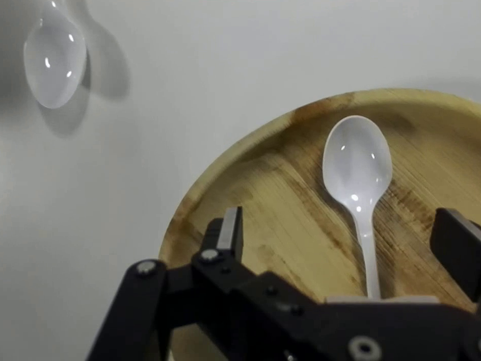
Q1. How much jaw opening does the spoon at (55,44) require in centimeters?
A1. Approx. 3.8 centimetres.

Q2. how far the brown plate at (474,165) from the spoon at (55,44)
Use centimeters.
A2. Approx. 24.7 centimetres.

